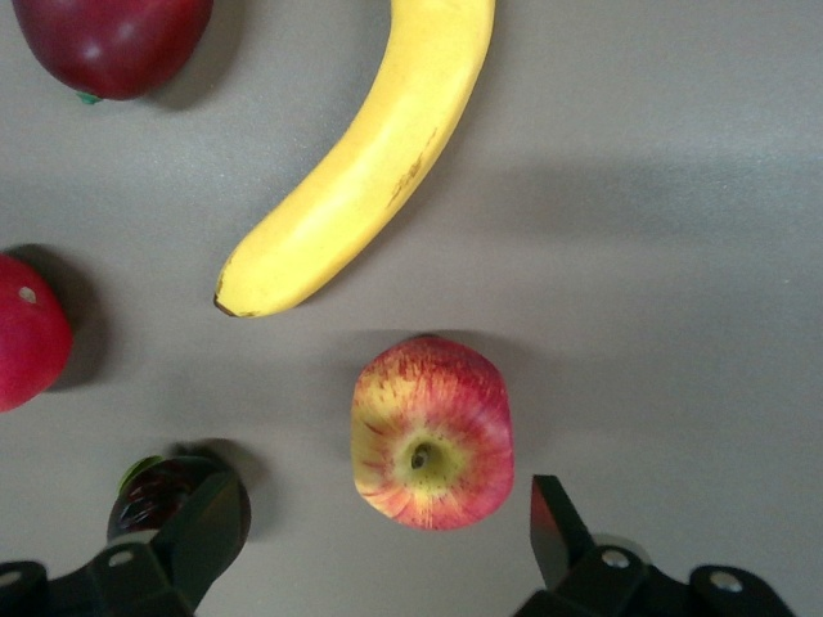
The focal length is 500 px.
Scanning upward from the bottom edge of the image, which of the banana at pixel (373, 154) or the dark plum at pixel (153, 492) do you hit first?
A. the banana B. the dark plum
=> B
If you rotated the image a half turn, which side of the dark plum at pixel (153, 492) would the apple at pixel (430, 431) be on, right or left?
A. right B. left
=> B
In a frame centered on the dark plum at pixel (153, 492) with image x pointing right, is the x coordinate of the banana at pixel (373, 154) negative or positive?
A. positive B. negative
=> A
